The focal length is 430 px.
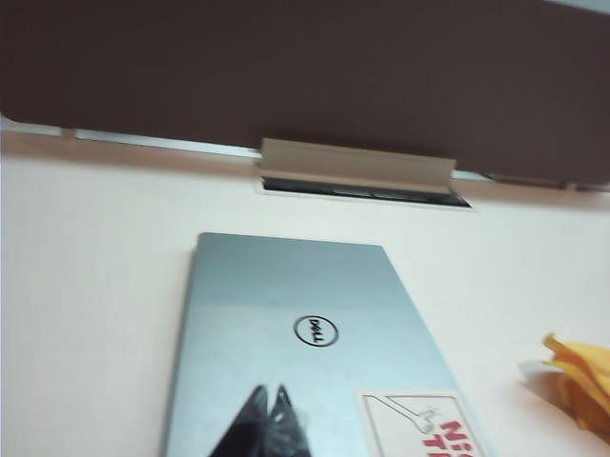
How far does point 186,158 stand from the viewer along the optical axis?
2.552ft

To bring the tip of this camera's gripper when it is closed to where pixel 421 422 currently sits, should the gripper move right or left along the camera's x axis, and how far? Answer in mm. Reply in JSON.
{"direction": "right", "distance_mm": 92}

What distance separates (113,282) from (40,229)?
0.449 feet

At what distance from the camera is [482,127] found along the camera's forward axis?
0.848 metres

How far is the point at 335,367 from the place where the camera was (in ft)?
1.184

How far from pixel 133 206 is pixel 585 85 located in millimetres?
830

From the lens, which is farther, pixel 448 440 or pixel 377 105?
pixel 377 105

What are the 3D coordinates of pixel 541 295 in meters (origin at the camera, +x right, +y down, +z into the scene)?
(0.294, 0.085, 0.560)

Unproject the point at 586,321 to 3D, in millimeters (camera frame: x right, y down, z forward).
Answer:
(330, 111, 524)

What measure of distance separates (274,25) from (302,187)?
0.263 m

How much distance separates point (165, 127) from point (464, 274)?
0.558m

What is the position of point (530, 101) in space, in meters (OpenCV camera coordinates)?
(0.413, -0.244, 0.828)

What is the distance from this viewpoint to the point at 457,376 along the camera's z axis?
1.328ft

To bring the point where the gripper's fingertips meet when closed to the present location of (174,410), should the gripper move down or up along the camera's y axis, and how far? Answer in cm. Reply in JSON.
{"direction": "down", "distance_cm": 8.8}

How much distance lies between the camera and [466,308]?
50.5 cm

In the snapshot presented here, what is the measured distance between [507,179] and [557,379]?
0.645 m

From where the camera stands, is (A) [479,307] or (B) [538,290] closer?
(A) [479,307]

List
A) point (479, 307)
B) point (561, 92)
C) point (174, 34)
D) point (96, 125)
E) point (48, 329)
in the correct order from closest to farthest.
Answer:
point (48, 329) < point (479, 307) < point (174, 34) < point (96, 125) < point (561, 92)

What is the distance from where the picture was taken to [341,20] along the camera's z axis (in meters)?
0.697

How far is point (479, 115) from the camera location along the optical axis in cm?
83.1

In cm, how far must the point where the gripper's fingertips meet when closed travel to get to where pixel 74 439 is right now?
26.5

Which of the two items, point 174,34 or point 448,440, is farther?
point 174,34

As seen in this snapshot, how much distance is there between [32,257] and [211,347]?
237 millimetres

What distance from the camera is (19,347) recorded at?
1.136 feet

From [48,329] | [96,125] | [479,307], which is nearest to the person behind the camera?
[48,329]

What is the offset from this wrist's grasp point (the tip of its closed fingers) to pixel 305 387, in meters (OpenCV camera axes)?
(0.003, 0.085, 0.243)

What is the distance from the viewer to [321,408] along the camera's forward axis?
1.059 feet
